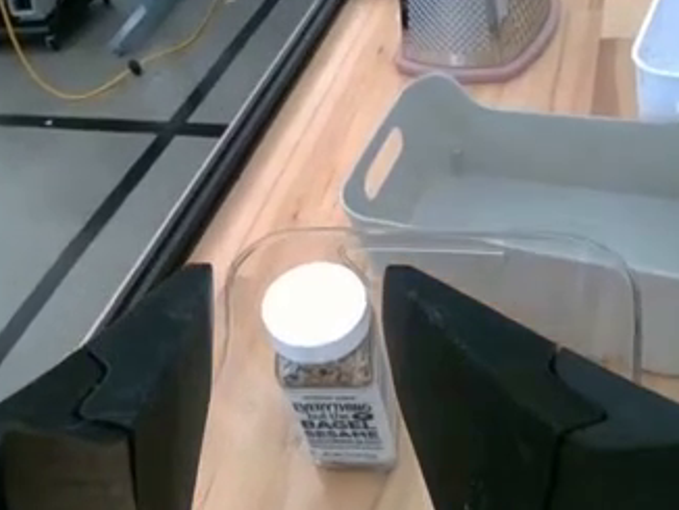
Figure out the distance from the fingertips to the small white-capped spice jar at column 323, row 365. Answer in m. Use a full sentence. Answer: From the end effector fingertips to the small white-capped spice jar at column 323, row 365 it is 0.185 meters.
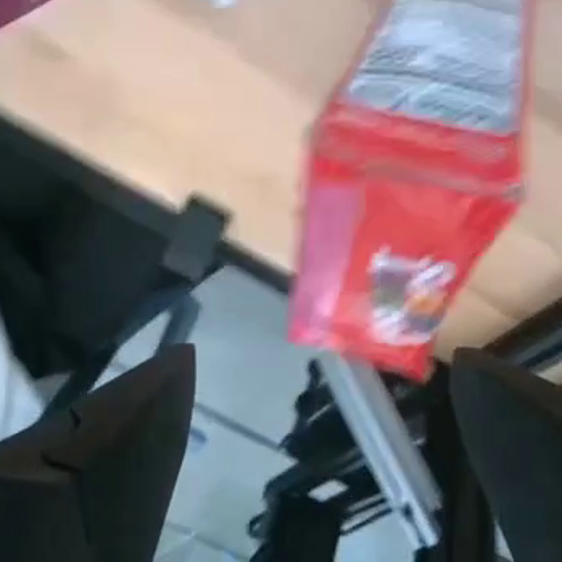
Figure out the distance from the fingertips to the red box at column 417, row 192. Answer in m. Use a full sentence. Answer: From the end effector fingertips to the red box at column 417, row 192 it is 0.039 meters.
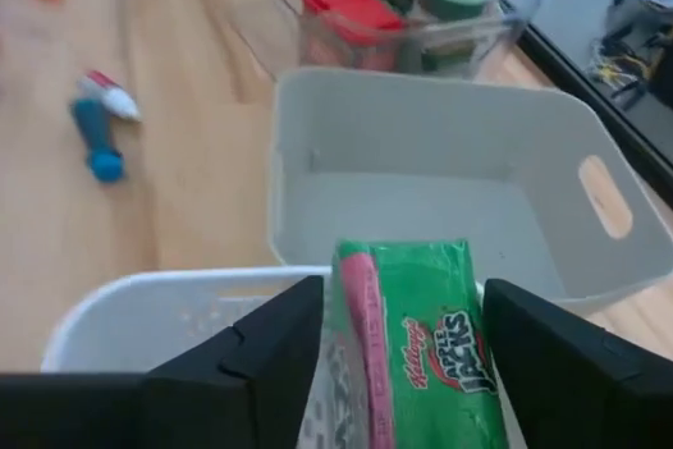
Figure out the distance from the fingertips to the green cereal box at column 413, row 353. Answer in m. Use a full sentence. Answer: From the end effector fingertips to the green cereal box at column 413, row 353 it is 0.020 meters.
